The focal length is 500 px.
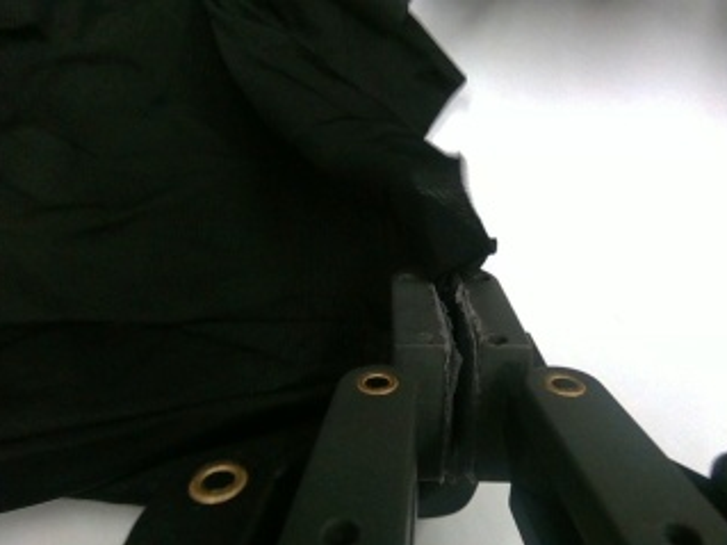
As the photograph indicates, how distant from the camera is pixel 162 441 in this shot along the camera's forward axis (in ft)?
0.318

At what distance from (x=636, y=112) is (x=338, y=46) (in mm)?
106

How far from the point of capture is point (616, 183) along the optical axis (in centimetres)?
15.1

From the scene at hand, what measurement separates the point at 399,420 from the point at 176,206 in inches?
3.80

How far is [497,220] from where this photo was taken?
0.140 meters

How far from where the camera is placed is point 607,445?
0.181ft

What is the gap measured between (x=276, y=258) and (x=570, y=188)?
0.091m

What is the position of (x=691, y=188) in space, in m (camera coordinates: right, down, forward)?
(0.107, -0.028, 0.154)

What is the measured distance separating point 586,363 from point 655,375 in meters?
0.019

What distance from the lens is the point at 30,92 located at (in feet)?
0.485

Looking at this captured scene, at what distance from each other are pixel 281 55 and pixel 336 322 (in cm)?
9.5

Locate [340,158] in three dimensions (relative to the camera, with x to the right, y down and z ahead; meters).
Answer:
(-0.006, -0.031, 0.136)

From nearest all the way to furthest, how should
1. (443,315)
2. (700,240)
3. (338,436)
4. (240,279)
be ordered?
(338,436) → (443,315) → (240,279) → (700,240)

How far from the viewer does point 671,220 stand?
0.147 metres

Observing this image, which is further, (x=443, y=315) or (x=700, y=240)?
(x=700, y=240)

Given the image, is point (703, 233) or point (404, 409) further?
point (703, 233)

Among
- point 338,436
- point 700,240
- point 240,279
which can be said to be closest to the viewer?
point 338,436

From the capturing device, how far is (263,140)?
0.152m

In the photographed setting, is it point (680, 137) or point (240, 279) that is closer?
point (240, 279)

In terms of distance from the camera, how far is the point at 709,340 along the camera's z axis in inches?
5.12

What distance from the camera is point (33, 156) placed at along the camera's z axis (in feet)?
0.443

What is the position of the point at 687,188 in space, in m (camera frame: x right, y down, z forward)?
(0.105, -0.027, 0.153)

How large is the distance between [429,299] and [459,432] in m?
0.025
